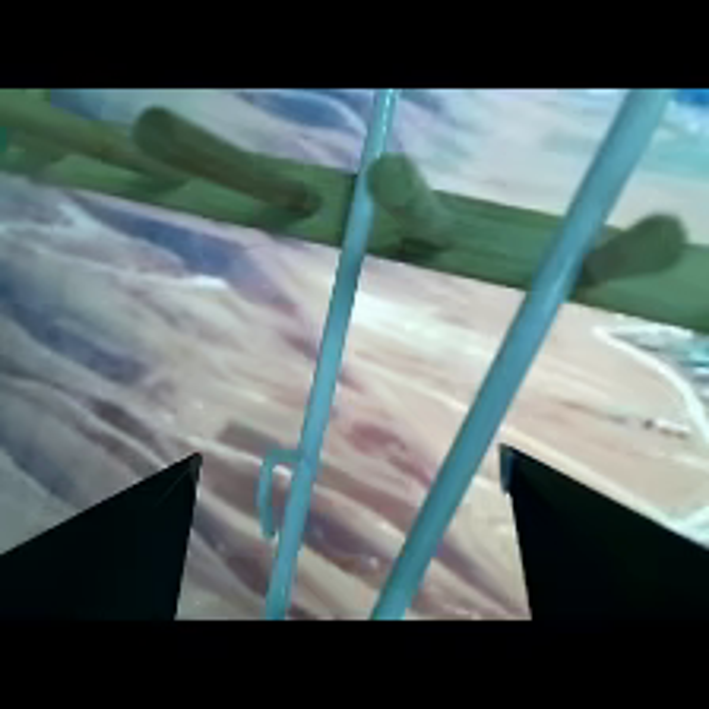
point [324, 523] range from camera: 21.7 centimetres.
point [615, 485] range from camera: 19.8 centimetres.
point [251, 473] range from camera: 22.2 centimetres.
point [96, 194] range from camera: 23.1 centimetres.
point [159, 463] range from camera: 23.0 centimetres.
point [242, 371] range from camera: 22.3 centimetres.
